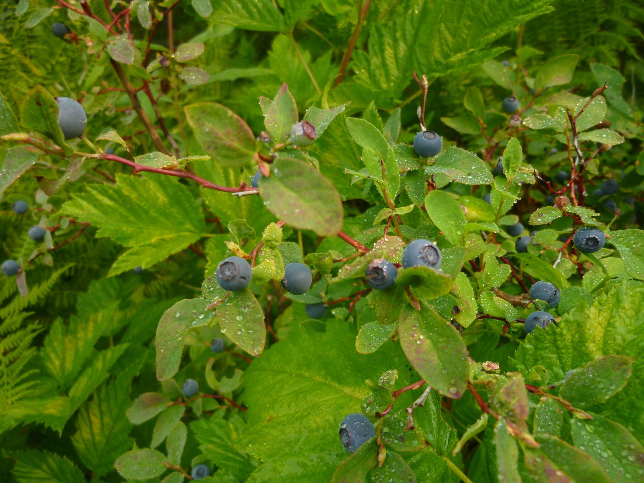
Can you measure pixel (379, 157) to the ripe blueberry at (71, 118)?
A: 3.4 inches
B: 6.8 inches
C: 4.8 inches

A

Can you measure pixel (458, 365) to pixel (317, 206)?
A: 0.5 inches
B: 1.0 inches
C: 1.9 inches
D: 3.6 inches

C

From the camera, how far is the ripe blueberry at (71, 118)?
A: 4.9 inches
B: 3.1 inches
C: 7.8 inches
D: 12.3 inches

A

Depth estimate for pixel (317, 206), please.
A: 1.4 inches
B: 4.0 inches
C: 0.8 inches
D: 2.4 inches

B

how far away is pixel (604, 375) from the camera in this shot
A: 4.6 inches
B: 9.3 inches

A

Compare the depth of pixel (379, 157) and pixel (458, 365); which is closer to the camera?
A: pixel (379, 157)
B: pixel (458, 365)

B

